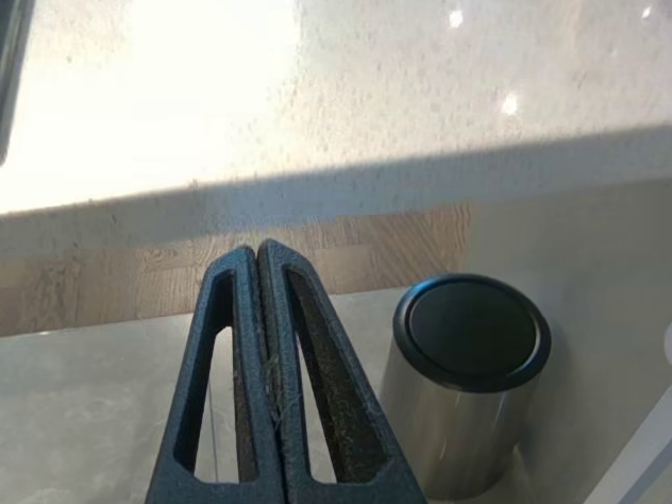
The camera sees point <525, 98> at a depth of 404 millimetres.
The estimated depth of point <91, 424> from the camera is 1133 millimetres.
The estimated distance from point <482, 399> to point <91, 424> is 663 millimetres.
